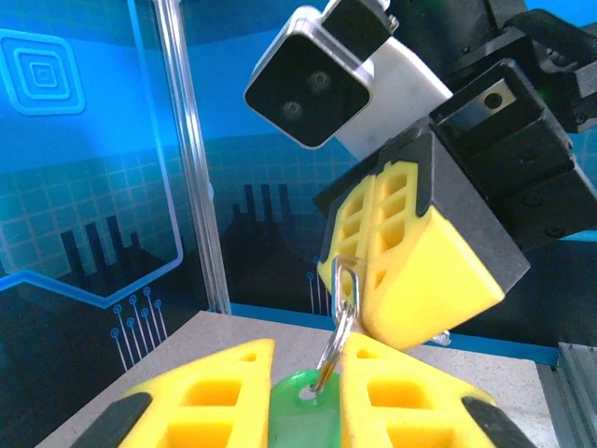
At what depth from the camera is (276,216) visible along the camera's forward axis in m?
0.804

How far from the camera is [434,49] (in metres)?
0.189

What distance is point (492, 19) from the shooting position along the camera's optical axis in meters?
0.190

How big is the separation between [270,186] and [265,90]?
0.641m

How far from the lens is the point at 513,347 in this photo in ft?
2.182

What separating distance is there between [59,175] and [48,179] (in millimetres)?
19

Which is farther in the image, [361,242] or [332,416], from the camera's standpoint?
[361,242]

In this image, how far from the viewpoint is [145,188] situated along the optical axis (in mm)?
726

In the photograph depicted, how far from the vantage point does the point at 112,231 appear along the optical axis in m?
0.662

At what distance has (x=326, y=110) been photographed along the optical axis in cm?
15.1

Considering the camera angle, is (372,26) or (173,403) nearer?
(173,403)

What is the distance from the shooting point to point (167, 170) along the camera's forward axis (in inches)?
30.60

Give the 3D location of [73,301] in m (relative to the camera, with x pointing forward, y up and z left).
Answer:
(0.597, -0.129, 0.374)

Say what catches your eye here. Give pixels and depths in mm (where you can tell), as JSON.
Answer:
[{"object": "keyring", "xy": [341, 313]}, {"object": "green tag", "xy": [300, 422], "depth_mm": 74}]

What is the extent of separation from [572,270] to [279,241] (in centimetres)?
54.9

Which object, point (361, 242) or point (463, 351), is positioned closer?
point (361, 242)

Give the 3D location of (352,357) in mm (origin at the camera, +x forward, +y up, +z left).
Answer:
(77, -29, -11)

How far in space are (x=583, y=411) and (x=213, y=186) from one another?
776mm
